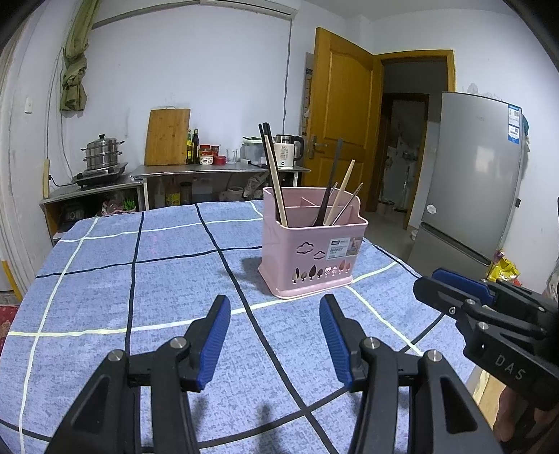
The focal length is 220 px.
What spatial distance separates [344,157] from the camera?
1.772 metres

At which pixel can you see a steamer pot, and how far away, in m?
(101, 153), 0.971 m

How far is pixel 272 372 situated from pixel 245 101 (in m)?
1.831

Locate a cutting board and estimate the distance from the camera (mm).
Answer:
(168, 136), 1372 mm

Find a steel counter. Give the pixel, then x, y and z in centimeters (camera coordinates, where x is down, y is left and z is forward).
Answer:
(219, 169), at (-35.4, 36.3, 129.3)

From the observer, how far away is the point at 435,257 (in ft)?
3.170

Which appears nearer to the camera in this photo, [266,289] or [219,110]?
[266,289]

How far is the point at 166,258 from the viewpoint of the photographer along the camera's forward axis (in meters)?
0.361

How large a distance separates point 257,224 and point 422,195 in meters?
2.851

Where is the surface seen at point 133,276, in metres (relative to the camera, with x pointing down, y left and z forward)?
(0.078, 0.238, 0.300)

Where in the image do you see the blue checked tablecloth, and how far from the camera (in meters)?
(140, 282), 0.291 meters

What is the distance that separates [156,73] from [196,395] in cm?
186.5

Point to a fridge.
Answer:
[471,182]

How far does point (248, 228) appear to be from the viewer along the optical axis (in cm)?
52.1

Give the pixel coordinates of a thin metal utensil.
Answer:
(333, 189)

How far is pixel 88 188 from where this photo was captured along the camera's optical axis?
2.964ft

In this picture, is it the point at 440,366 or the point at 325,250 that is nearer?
the point at 440,366

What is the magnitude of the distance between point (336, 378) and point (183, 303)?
0.216 meters

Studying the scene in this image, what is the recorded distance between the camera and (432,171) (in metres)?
2.336

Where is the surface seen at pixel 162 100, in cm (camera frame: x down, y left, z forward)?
(-96.2, 85.4, 128.3)

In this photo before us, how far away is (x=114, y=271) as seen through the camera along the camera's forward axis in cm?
29.9

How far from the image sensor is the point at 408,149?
332.8cm

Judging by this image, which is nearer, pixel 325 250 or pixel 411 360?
pixel 411 360
